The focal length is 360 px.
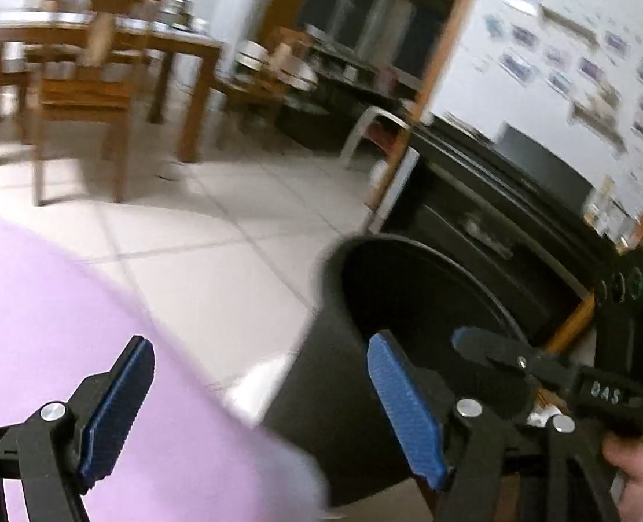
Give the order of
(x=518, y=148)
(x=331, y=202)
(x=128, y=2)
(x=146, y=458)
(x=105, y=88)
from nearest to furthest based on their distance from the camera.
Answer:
(x=146, y=458), (x=128, y=2), (x=105, y=88), (x=518, y=148), (x=331, y=202)

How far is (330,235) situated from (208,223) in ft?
2.349

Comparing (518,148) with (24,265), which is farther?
(518,148)

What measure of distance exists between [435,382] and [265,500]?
0.116 meters

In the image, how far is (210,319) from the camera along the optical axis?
1201 mm

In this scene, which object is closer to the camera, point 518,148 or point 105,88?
point 105,88

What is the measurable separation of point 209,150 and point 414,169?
55.36 inches

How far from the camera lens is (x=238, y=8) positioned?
2.769 meters

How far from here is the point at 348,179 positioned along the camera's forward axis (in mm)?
2991

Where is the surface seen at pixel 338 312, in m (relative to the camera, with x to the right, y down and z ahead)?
(0.014, 0.040, 0.277)

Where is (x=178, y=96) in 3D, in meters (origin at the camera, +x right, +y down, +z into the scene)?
(-1.302, -1.561, 2.915)

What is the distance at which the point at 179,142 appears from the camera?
6.675 ft

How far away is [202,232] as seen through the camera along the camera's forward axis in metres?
1.575

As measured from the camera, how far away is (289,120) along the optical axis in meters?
3.076

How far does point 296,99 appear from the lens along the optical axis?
2.813 m

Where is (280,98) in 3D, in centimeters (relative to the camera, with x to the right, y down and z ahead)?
(-29.8, -130.7, 266.2)

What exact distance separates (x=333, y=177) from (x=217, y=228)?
1.447 meters

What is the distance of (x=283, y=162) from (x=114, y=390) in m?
2.763

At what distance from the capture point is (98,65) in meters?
1.078

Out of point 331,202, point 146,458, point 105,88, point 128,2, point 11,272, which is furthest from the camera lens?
point 331,202

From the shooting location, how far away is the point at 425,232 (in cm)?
164.4

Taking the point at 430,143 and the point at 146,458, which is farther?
the point at 430,143

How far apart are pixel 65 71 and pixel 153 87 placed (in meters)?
0.794
